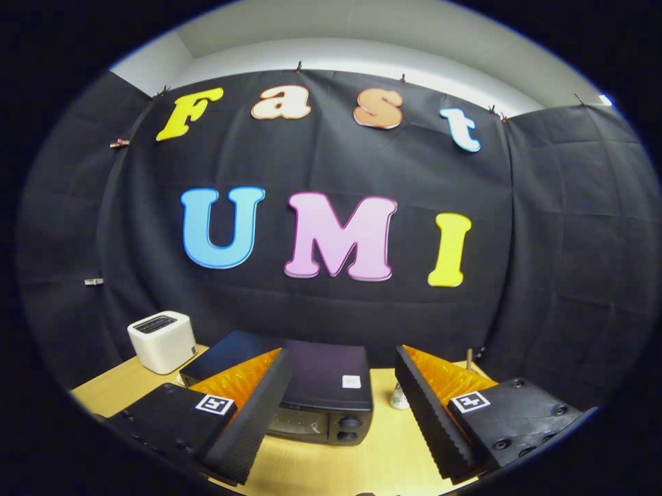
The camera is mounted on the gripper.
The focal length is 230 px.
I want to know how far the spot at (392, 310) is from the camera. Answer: 70.4 cm
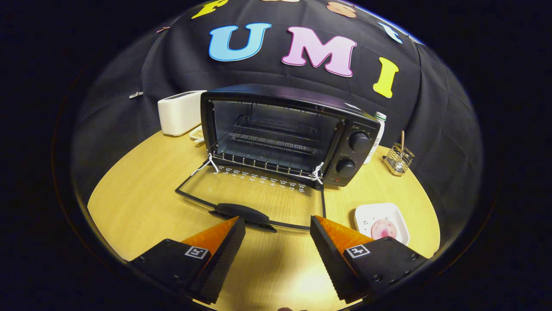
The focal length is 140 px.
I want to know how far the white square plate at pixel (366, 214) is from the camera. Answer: 24.5 cm
